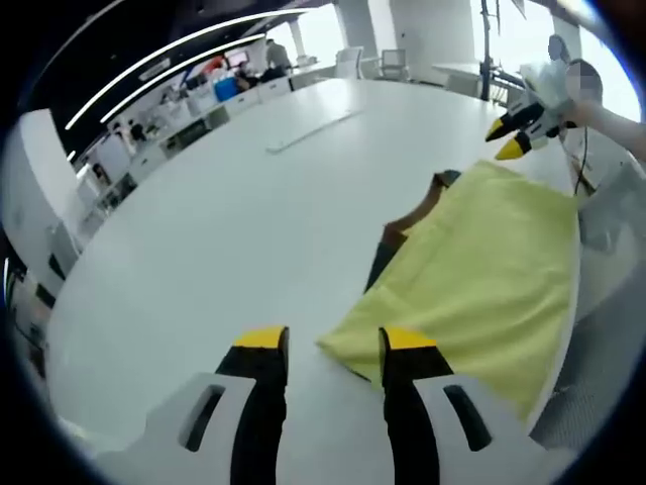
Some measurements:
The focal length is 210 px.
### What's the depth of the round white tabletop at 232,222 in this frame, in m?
In camera coordinates, the round white tabletop at 232,222 has a depth of 0.295 meters.

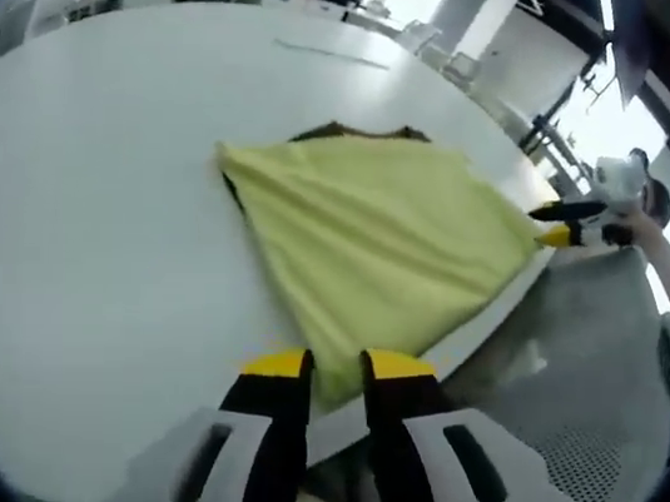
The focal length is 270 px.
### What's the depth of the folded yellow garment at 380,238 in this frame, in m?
In camera coordinates, the folded yellow garment at 380,238 has a depth of 0.201 meters.

